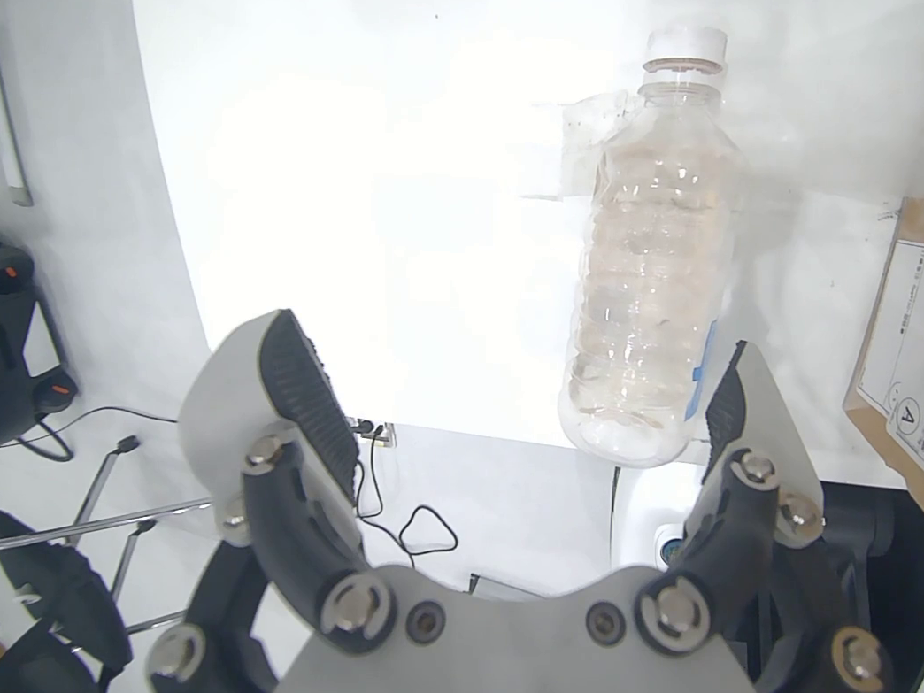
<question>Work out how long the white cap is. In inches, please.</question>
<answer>1.1 inches</answer>
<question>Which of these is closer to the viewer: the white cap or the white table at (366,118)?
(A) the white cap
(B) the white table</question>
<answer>(A)</answer>
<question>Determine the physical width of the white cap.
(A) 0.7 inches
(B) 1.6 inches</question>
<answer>(A)</answer>
